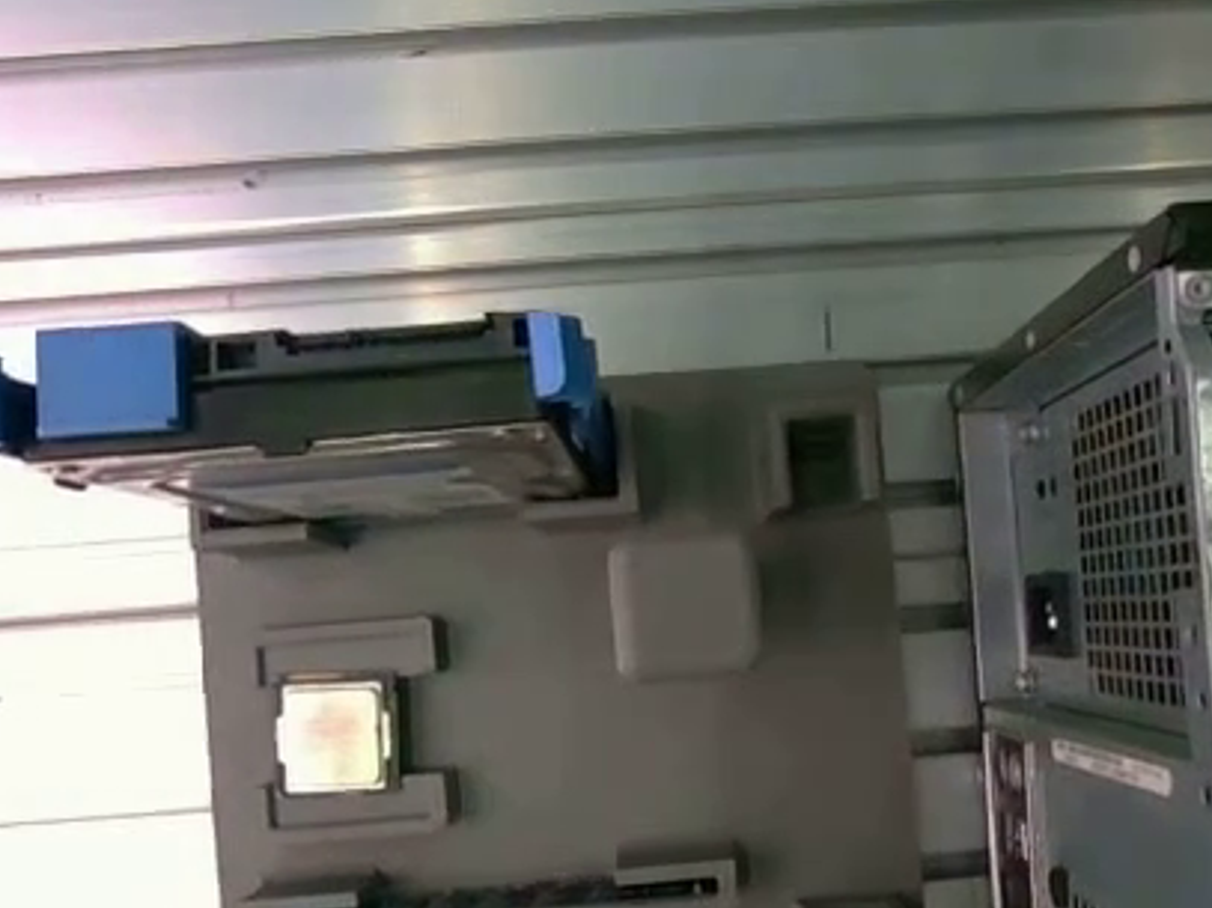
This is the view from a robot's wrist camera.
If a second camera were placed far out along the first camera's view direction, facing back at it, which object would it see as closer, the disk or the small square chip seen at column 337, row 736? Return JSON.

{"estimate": "the small square chip"}

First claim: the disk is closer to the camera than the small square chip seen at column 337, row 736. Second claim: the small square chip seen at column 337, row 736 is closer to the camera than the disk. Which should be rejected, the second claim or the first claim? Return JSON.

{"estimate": "the second claim"}

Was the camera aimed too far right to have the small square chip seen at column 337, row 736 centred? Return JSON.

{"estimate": "yes"}

